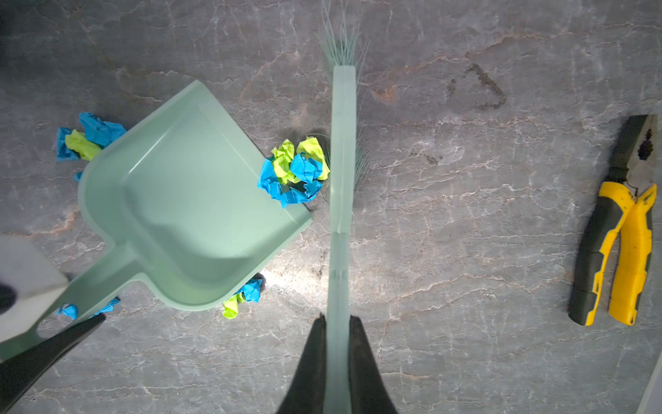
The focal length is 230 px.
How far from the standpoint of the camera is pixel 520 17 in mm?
182

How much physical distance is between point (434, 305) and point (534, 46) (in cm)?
22.7

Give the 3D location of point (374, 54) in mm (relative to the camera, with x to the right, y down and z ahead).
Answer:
(33, -111, 190)

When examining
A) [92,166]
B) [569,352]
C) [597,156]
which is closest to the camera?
[92,166]

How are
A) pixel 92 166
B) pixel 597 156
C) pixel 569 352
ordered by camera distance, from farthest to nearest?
pixel 569 352 > pixel 597 156 > pixel 92 166

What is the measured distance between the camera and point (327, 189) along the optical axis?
21.1 cm

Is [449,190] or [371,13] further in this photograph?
[449,190]

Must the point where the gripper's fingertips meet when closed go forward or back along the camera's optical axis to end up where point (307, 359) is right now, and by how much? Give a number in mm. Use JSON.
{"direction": "back", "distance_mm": 24}

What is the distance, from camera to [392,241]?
21.9 centimetres

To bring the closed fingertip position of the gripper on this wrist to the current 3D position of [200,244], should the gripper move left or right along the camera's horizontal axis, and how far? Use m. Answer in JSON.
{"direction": "left", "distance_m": 0.121}

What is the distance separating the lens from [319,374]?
0.066m

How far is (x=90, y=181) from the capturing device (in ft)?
0.566

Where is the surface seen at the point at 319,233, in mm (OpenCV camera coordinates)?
(-14, 29, 219)

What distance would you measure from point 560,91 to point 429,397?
30.1 centimetres

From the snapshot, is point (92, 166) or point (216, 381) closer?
point (92, 166)

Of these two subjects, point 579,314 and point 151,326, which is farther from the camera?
point 151,326

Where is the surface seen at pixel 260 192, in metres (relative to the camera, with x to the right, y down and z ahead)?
(-0.067, -0.006, 0.211)

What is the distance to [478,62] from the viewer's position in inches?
7.43

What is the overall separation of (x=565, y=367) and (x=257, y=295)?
1.057ft

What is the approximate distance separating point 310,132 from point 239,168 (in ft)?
0.234

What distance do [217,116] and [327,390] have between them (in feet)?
0.673

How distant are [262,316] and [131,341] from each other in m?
0.147

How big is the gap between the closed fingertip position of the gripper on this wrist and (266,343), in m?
0.188

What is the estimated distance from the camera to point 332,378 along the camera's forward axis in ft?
0.241

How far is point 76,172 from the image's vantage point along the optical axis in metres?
0.216

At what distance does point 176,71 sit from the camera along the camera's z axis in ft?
0.645

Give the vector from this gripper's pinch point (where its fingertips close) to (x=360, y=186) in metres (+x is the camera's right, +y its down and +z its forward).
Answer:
(0.024, -0.061, 0.116)
